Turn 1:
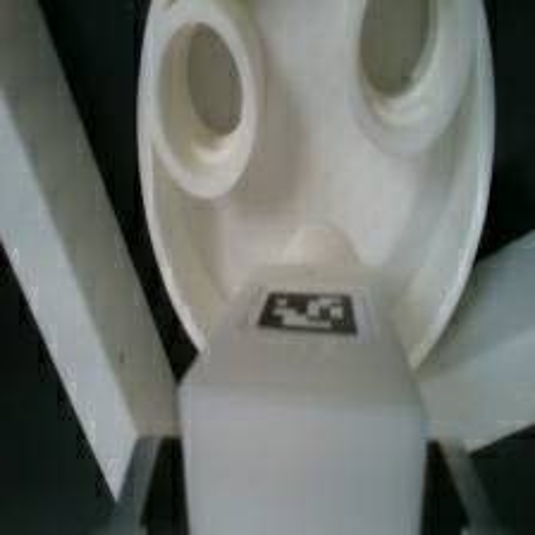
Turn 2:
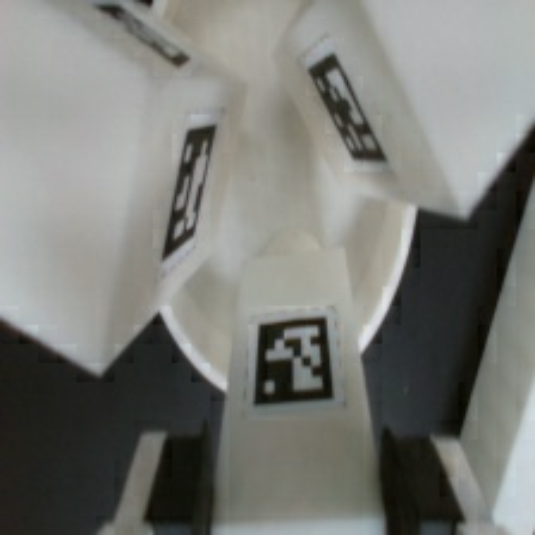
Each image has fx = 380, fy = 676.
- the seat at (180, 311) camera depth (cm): 15.5
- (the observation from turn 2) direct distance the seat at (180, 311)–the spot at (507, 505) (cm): 14.5
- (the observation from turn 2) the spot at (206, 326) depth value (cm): 16.4
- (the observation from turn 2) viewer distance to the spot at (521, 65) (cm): 6.7
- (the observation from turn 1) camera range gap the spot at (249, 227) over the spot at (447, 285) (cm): 2.2
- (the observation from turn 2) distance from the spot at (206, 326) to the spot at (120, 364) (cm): 4.5
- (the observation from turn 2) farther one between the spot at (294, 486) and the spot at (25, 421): spot at (25, 421)
